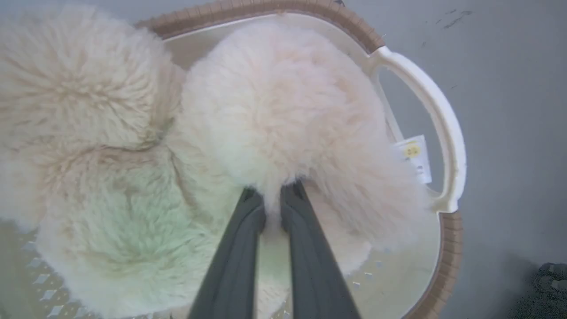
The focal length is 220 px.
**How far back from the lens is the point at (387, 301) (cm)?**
14.2 cm

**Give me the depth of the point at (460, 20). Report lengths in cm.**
33.4 cm

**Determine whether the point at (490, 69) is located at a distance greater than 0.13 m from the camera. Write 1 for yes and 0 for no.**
1

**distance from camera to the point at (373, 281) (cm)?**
15.8 cm

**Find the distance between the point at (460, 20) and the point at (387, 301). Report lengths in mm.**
431 mm

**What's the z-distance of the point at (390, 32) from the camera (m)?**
0.315 m

